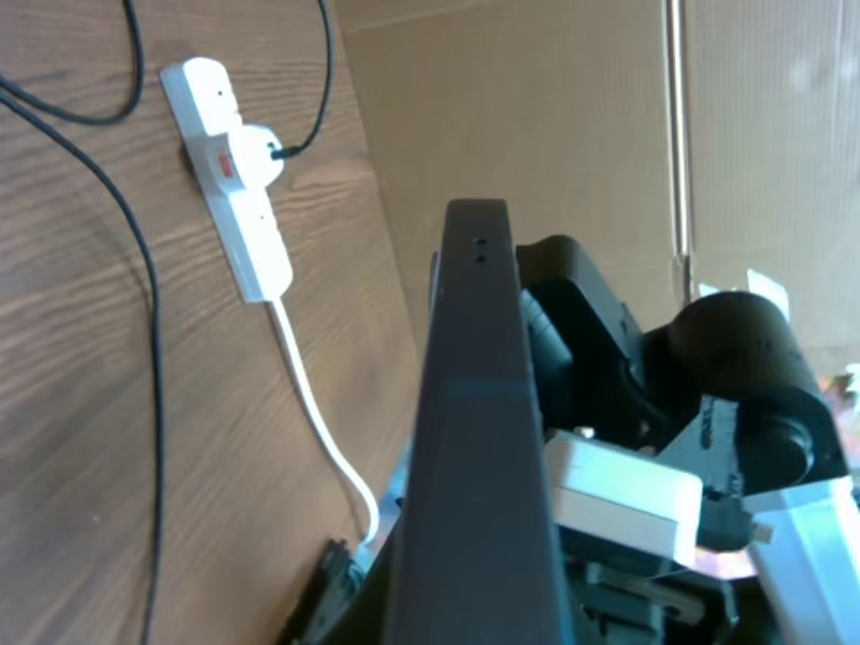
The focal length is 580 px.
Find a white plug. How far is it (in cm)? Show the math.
Location: (232, 146)
Endpoints: (200, 57), (286, 287)
Apparent size = √((286 − 200)² + (287 − 57)²) = 246 px
Physical size ≈ 20.3 cm
Distance = focal length × physical size / apparent size = 580 × 20.3 / 246 = 47.9 cm
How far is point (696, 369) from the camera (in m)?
0.248
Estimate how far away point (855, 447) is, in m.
0.939
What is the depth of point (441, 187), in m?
0.861
